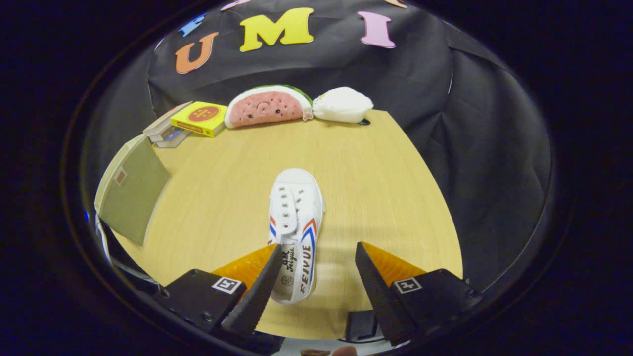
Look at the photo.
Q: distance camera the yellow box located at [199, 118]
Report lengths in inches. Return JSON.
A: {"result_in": 16}
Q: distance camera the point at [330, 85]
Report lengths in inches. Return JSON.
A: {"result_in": 24}
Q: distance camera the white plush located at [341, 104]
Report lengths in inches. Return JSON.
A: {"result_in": 16}
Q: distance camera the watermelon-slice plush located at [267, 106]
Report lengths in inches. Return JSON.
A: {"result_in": 16}
